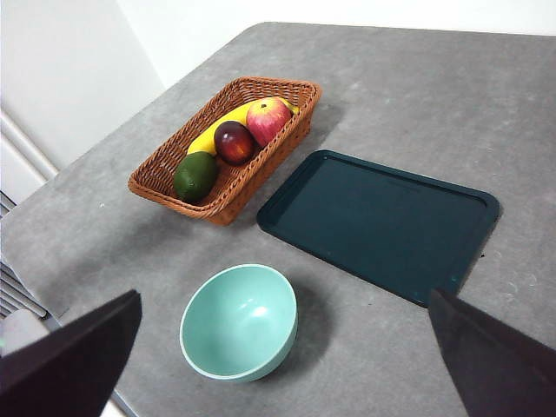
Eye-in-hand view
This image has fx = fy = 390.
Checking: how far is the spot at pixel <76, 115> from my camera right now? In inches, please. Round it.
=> 55 in
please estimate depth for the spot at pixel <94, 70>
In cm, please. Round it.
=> 134 cm
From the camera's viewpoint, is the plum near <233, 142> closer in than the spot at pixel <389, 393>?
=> No
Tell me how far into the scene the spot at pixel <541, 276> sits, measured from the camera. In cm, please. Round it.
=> 39 cm
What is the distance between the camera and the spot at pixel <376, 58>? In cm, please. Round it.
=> 75 cm
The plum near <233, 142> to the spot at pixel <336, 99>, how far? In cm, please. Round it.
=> 23 cm
